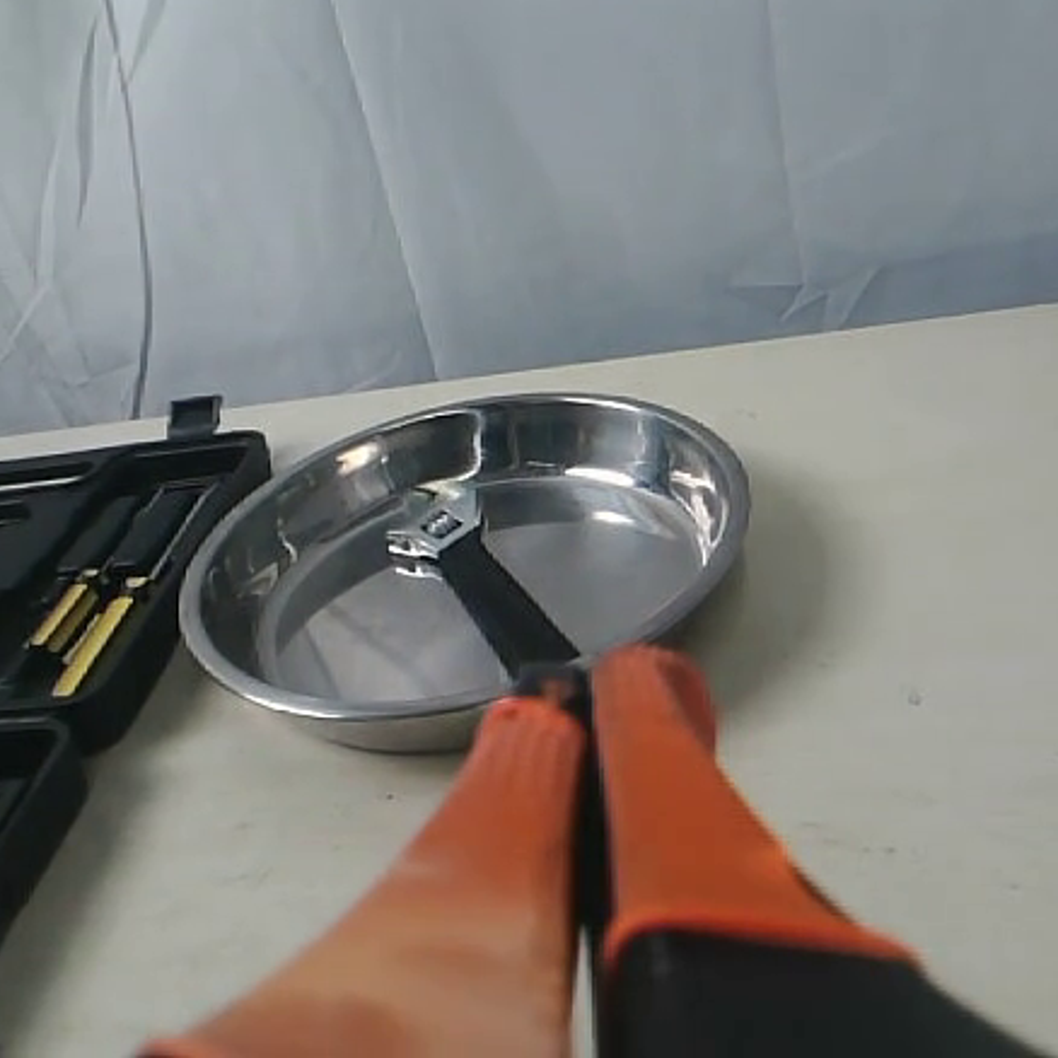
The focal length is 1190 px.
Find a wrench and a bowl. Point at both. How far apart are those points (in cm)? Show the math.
Wrench: pixel (477, 580), depth: about 51.1 cm
Bowl: pixel (636, 506), depth: about 54.3 cm
Offset in the image plane: about 7.6 cm
Depth offset = 54.3 - 51.1 = 3.2 cm
Total distance = sqrt(offset in the image plane^2 + depth offset^2) = sqrt(7.6^2 + 3.2^2) = 8.2 cm
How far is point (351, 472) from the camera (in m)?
0.571
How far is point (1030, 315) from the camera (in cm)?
64.5
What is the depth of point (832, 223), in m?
0.716
